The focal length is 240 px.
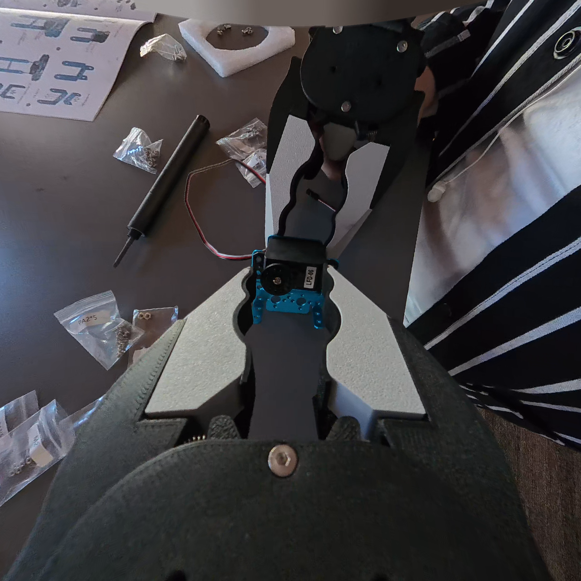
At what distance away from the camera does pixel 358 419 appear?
65 millimetres

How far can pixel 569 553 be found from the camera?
0.95 meters

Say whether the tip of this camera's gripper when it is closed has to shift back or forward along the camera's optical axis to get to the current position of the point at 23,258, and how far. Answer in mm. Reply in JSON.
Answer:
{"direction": "forward", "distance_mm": 81}

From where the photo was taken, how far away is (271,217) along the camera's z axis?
0.19 meters

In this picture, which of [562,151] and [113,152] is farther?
[113,152]

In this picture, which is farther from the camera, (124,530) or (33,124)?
(33,124)

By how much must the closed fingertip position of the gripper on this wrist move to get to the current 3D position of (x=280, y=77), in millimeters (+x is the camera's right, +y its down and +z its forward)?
(-13, -260, 161)

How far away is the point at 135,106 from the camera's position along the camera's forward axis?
0.990ft

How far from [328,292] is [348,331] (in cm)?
3.5

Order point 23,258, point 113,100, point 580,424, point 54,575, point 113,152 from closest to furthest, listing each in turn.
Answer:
point 54,575 → point 580,424 → point 23,258 → point 113,152 → point 113,100

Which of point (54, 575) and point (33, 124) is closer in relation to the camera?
point (54, 575)

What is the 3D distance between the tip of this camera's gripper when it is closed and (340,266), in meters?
0.09

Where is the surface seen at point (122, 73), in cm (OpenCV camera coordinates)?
(-22.2, -28.7, 32.3)

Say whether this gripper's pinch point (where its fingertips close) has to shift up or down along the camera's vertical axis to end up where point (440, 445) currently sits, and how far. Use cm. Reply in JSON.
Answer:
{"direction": "down", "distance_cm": 5.0}

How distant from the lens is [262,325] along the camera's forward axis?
0.679ft

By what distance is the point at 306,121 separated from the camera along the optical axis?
167 mm

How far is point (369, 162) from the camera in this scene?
16.7cm

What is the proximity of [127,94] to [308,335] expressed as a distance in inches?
14.86

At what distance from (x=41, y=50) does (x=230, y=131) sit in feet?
1.00

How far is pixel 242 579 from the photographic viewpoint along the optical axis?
37 millimetres

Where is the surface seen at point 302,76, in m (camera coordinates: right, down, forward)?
(0.007, -0.138, 0.157)

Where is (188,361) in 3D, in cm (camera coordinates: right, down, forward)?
(-3.2, 2.2, 7.7)

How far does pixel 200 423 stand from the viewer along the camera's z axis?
64 mm

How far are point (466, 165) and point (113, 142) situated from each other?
0.38 meters

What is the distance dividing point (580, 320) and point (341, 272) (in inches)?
6.04

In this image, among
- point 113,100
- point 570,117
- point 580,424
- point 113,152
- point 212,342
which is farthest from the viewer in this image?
point 113,100

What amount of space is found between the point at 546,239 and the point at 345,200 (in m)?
0.13
